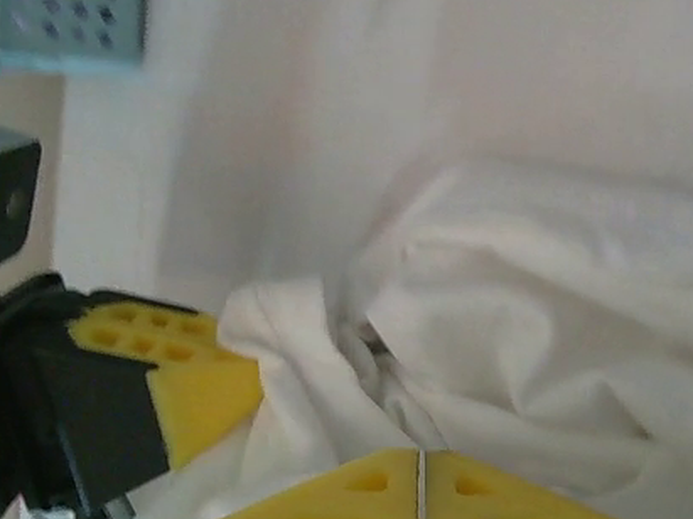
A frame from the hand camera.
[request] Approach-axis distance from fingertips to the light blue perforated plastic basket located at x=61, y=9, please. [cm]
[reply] 33 cm.
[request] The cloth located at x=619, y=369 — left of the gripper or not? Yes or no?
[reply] No.
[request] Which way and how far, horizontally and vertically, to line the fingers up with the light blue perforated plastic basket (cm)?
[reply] Left by 21 cm; up by 2 cm.
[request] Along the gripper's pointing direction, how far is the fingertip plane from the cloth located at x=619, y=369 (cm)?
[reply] 7 cm.
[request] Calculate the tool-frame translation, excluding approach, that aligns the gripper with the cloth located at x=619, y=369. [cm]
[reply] Right by 5 cm; down by 3 cm.
